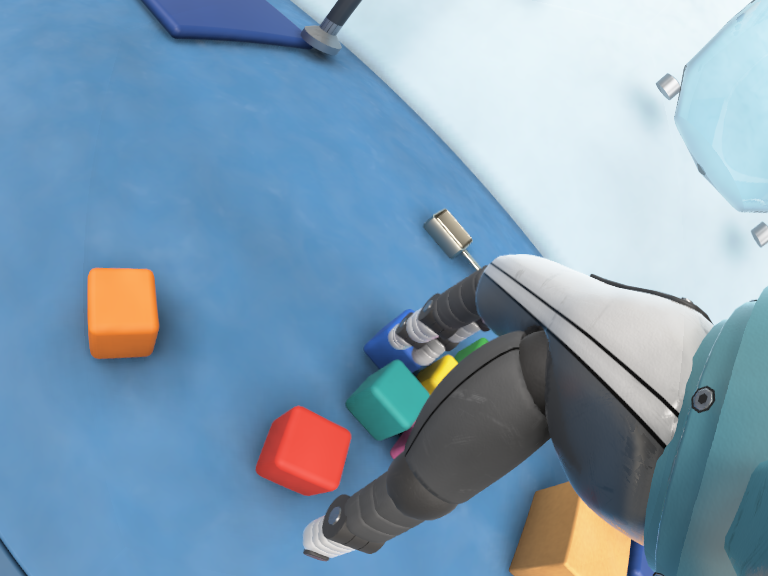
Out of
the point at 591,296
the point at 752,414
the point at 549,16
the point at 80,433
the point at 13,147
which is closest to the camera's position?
the point at 752,414

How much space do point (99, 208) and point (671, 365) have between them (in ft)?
1.023

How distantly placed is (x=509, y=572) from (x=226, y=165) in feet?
1.479

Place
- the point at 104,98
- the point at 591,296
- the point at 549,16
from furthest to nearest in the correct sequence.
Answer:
1. the point at 549,16
2. the point at 104,98
3. the point at 591,296

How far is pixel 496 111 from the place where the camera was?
65.8cm

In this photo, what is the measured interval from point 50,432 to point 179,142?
10.47 inches

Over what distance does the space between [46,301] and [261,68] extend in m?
0.437

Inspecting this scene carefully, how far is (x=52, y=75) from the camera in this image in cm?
23.2

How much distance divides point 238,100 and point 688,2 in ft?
2.488

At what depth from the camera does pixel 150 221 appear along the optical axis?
0.244 metres

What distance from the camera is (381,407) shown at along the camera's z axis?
24.4cm

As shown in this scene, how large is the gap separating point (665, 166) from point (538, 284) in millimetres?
678

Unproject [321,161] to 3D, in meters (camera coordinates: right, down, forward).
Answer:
(-0.072, -0.146, 0.421)

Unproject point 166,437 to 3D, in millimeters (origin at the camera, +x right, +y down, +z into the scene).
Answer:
(-122, 84, 180)

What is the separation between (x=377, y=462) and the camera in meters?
0.256

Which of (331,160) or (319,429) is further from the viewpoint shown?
(331,160)

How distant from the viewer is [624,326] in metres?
0.061

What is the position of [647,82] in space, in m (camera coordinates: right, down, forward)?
(0.463, -0.361, 0.494)

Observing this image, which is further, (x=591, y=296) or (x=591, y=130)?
(x=591, y=130)

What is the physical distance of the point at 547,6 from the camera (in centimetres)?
52.2

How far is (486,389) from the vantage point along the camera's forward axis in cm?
8.0

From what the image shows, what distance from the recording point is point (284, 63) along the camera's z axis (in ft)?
1.687

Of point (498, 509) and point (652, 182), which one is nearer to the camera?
point (498, 509)
